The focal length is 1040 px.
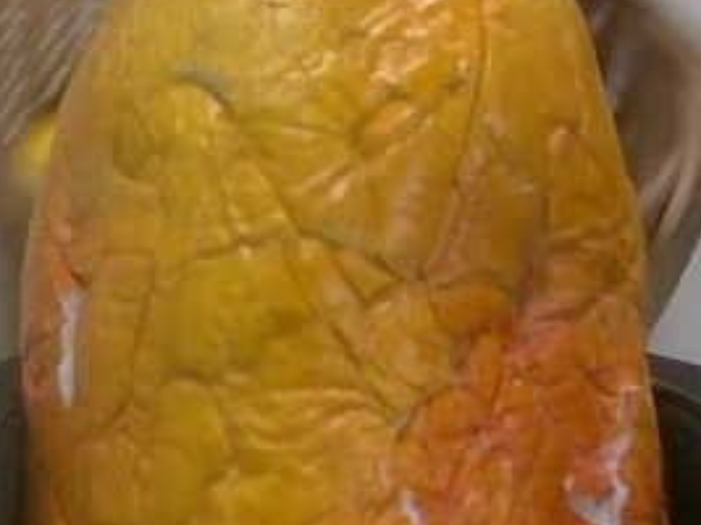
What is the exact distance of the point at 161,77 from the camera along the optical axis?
0.245ft

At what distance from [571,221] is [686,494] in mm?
21

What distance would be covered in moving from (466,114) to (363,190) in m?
0.01

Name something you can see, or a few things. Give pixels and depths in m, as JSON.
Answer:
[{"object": "mango", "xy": [342, 405], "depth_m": 0.066}]

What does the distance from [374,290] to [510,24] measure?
2.5cm

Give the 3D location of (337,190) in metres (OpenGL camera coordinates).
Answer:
(-0.001, 0.005, -0.070)

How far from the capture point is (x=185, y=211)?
0.07 metres

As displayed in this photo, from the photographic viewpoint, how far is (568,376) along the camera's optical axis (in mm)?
73

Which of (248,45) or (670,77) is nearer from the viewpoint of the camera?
(248,45)

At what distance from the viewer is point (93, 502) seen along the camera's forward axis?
6.7 cm

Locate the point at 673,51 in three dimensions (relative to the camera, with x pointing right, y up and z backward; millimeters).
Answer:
(83, 55, -287)

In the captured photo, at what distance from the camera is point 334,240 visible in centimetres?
6.9

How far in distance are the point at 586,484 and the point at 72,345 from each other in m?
0.04

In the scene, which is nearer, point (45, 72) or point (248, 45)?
point (248, 45)

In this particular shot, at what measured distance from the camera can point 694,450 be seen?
0.254 ft

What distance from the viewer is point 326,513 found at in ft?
0.21

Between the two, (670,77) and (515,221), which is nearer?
(515,221)

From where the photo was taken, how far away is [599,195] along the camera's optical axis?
0.08 m
